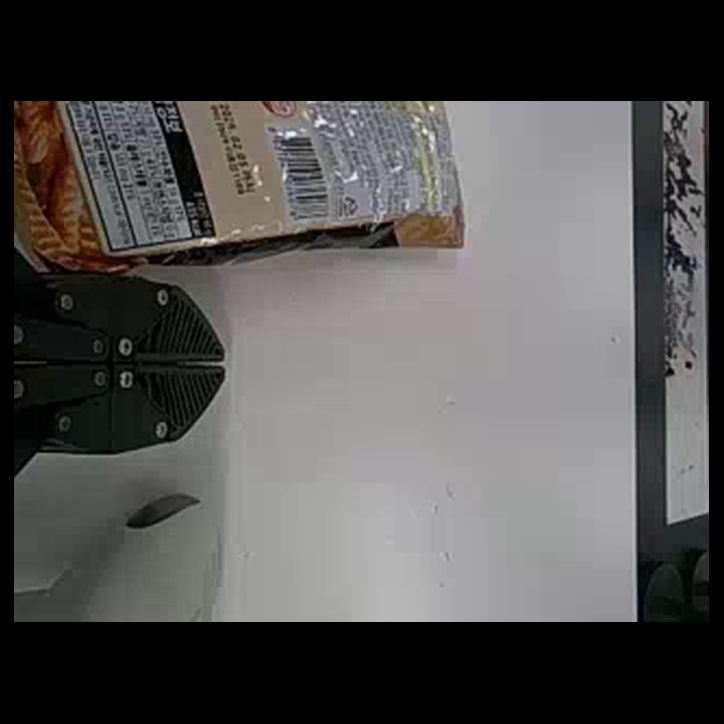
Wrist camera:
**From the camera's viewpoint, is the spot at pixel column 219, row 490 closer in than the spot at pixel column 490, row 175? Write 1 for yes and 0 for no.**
1

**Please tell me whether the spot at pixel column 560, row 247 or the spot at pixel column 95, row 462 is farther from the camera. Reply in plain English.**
The spot at pixel column 560, row 247 is deeper.

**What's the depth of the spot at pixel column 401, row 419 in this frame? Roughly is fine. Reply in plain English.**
It's 256 millimeters away.

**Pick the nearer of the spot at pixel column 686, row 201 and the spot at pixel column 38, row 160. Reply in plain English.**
I'd say the spot at pixel column 38, row 160.

